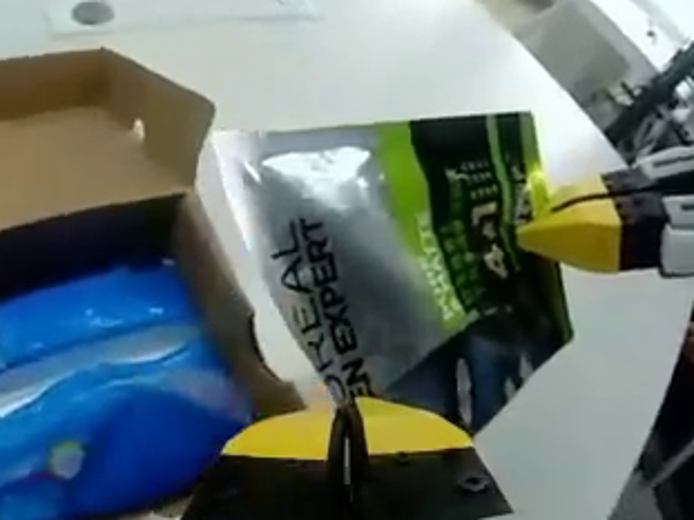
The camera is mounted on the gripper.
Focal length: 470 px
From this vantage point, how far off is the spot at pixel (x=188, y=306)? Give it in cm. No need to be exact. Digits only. 20
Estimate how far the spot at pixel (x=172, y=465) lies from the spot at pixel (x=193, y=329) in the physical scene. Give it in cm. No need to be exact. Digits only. 6
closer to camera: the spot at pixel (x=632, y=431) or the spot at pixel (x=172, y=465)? spot at pixel (x=172, y=465)
